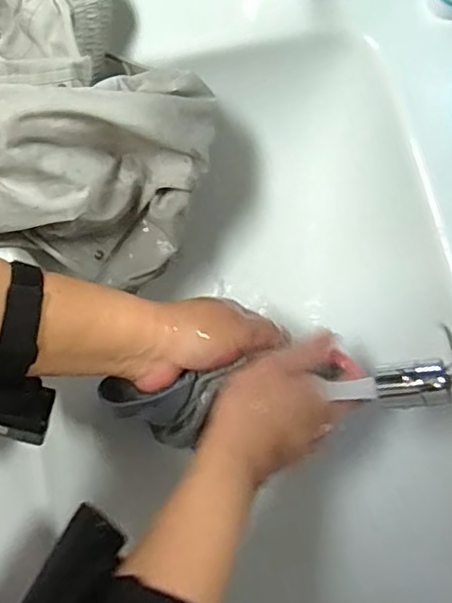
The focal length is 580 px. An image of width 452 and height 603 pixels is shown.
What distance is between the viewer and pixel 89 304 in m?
0.370

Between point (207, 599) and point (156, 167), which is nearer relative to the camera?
point (207, 599)

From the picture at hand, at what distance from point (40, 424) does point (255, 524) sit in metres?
0.302

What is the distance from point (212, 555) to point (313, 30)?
1.356 feet

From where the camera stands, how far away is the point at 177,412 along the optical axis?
44.6 cm

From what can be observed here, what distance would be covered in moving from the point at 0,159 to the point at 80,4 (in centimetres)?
14.1

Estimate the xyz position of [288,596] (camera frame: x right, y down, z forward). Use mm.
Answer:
(50, 253, 580)

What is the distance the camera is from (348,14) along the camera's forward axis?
496 mm

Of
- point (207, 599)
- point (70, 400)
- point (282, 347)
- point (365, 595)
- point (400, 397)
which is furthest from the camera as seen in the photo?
point (365, 595)

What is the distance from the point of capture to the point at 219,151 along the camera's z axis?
1.832 ft

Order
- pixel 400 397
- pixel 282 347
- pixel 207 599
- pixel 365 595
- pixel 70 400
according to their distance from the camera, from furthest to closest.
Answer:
pixel 365 595, pixel 70 400, pixel 282 347, pixel 400 397, pixel 207 599

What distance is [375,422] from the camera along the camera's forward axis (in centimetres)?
57.8

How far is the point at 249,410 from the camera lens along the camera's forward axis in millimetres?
401

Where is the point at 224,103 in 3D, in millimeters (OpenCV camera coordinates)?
(-1, -187, 529)

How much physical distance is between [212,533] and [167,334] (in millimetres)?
119

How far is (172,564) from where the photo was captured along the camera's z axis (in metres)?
0.349

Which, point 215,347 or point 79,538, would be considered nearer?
point 79,538

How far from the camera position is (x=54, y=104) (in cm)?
36.4

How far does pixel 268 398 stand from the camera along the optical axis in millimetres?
407

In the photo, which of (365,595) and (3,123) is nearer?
(3,123)

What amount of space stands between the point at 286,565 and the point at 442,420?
0.637 feet

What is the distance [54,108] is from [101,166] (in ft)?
0.241

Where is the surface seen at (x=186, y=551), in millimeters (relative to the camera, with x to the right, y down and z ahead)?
(-24, 135, 351)
